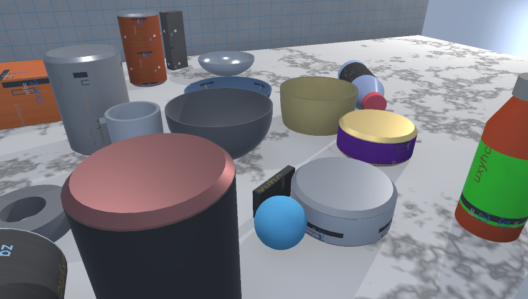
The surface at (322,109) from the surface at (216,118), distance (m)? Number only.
0.130
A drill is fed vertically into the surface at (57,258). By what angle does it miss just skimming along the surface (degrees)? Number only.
15
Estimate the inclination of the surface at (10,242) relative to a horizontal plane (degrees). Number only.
30
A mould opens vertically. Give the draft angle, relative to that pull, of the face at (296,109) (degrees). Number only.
3
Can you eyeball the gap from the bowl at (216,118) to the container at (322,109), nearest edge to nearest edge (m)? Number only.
0.042
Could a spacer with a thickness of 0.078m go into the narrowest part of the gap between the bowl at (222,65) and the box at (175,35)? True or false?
false
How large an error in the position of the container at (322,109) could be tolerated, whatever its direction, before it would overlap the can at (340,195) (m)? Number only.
0.105
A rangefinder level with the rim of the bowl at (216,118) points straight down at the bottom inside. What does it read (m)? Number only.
0.052
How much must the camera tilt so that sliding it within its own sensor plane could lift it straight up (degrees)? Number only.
29
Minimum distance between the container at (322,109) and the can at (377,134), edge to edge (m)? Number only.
0.006
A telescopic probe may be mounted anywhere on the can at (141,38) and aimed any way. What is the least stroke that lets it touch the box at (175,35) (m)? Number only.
0.049
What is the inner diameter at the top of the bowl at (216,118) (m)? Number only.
0.112
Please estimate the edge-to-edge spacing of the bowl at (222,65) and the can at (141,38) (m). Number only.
0.065
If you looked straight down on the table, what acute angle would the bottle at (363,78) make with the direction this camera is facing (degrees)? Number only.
1
